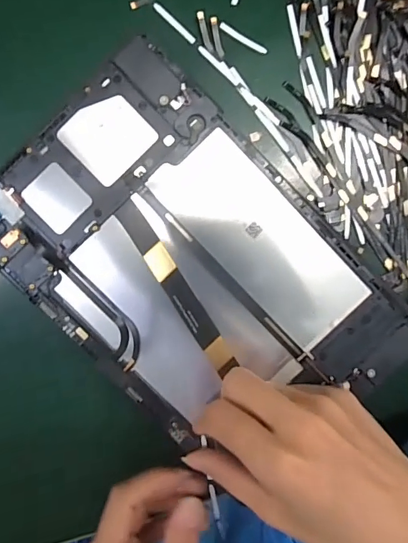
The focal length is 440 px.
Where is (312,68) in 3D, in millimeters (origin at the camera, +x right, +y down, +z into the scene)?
(66, -124, 267)

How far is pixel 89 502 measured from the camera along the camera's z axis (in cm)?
28.2

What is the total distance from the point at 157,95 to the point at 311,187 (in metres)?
0.109

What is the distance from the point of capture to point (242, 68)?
10.40 inches

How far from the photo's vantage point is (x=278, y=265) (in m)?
0.496

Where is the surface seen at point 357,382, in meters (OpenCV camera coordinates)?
(0.089, 0.065, 0.261)

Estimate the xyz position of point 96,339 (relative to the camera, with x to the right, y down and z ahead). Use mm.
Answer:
(-62, 39, 252)

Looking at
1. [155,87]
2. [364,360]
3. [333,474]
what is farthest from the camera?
[364,360]

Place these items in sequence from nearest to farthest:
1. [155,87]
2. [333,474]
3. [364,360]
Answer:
1. [333,474]
2. [155,87]
3. [364,360]

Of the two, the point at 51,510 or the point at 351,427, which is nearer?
the point at 351,427

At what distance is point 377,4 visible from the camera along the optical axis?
10.39 inches

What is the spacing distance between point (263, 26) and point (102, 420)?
26.9 centimetres

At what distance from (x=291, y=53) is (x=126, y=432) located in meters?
0.263

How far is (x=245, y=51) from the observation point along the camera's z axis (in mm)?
263

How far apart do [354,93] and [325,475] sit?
0.214 m

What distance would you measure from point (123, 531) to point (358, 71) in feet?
0.982

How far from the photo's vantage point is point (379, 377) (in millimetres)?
261

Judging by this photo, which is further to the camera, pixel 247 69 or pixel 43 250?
pixel 247 69

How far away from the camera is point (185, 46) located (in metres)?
0.260

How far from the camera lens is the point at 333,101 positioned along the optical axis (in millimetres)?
269

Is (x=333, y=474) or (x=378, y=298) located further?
(x=378, y=298)

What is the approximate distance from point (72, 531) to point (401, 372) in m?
0.229

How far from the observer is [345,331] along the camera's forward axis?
259 mm
